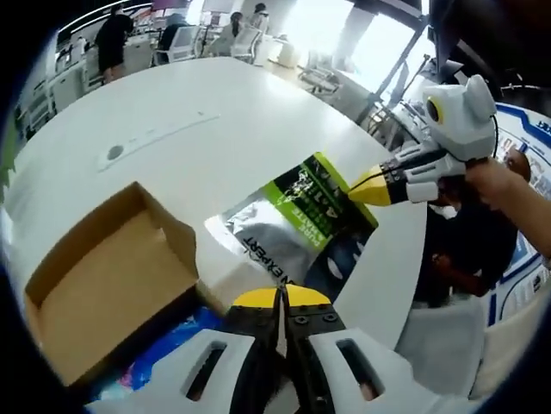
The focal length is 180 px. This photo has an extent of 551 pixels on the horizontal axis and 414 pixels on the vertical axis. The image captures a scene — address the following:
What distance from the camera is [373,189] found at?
16.5 centimetres

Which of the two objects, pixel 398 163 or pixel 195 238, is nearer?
pixel 195 238

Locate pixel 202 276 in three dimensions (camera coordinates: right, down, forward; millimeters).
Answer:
(-93, 83, 188)

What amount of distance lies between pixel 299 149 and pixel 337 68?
10.737 ft

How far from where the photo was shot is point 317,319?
0.226ft

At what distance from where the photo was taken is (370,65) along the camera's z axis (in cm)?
283.3

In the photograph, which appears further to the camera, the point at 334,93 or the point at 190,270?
the point at 334,93

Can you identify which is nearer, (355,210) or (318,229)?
(318,229)

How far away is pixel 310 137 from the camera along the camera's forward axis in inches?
16.58

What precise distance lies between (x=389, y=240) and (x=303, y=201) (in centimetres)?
24.9

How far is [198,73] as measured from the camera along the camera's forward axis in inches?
19.71

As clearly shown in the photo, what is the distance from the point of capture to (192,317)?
120 mm

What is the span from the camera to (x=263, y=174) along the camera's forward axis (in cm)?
30.4

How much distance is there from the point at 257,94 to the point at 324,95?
7.773ft

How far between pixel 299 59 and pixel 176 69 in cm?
427.2

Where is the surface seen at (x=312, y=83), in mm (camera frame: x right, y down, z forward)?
(431, -1765, 2183)

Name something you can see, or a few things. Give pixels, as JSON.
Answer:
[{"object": "blue pack", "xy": [164, 352]}, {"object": "shoe box", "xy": [103, 285]}]

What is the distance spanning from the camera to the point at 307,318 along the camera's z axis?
69mm
